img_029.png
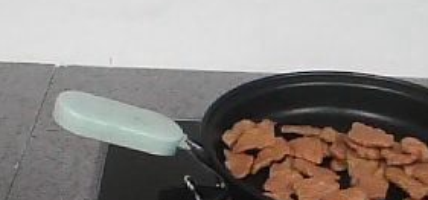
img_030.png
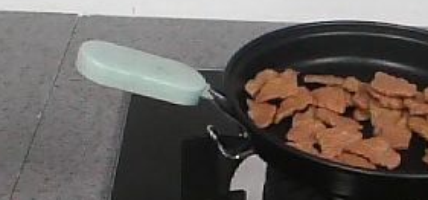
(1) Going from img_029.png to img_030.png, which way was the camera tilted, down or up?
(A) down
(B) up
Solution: A
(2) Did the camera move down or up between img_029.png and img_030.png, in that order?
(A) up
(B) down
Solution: B
